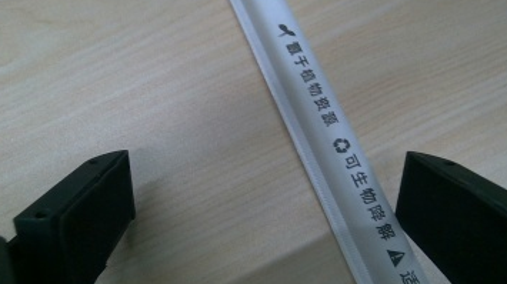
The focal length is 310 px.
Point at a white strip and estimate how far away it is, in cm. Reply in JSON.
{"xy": [387, 271], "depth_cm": 10.0}
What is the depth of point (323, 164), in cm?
10.9
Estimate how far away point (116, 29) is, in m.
0.122
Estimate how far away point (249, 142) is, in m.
0.112
